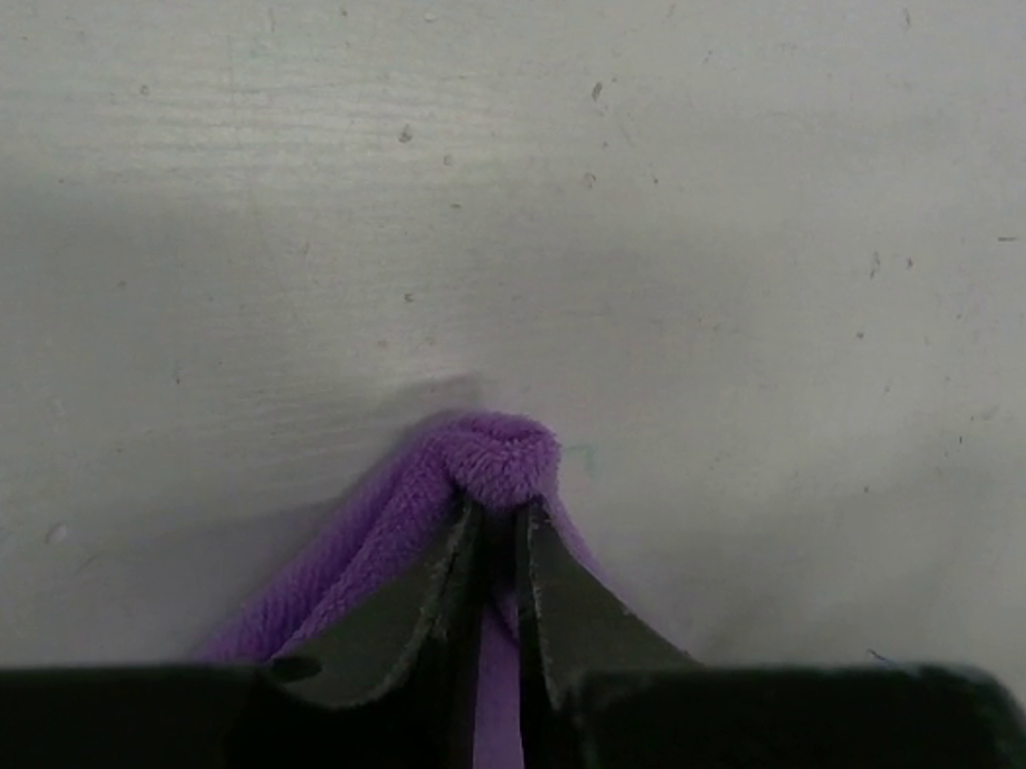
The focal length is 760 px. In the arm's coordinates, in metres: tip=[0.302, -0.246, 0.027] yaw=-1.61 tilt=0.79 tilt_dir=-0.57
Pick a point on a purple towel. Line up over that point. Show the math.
Purple towel: pixel (501, 460)
Where the gripper would land: (468, 479)
Error right in the image ≈ -0.003 m
Error up in the image ≈ 0.012 m
Image right, in the arm's axes = (cos(yaw), sin(yaw)) = (cos(-1.61), sin(-1.61)) = (-0.039, -0.999)
Image up, in the arm's axes = (-sin(yaw), cos(yaw)) = (0.999, -0.039)
Move = error right × image right + error up × image up = -0.003 × (-0.039, -0.999) + 0.012 × (0.999, -0.039) = (0.012, 0.003) m
Goal = tip + move = (0.302, -0.246) + (0.012, 0.003) = (0.314, -0.243) m
Distance to move = √(0.012² + 0.003²) = 0.012 m
Already lined up (within 0.02 m)? 0.012 < 0.02, so yes
